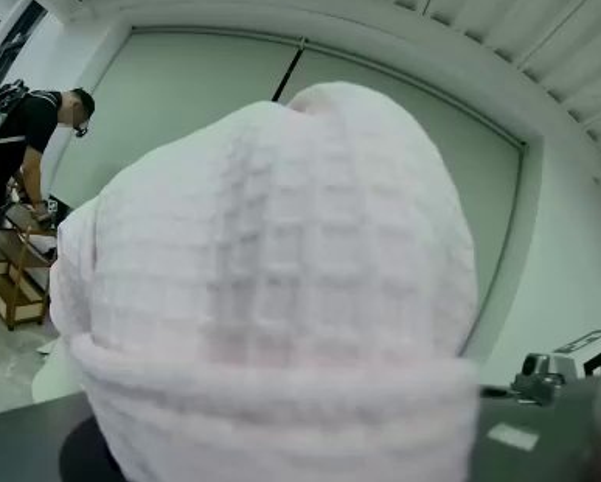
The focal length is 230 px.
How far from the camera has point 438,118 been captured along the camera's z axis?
1.401m

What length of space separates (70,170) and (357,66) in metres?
2.429

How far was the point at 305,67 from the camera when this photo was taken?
1.435 meters

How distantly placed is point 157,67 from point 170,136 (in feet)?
2.461

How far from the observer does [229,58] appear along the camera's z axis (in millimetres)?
1468

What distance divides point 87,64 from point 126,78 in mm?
449

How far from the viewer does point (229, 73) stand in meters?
1.454

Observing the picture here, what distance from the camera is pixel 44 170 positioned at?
1306 mm

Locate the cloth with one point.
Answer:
[272, 361]

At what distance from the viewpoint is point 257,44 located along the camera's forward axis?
1.476m

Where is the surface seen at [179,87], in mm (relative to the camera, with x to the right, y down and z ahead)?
(-856, -1178, 1453)

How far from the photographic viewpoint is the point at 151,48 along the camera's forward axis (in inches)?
59.20

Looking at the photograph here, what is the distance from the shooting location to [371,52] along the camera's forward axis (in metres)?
1.328

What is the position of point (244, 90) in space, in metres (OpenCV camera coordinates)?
(-0.345, -1.033, 1.437)

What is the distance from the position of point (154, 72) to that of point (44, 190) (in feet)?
4.851
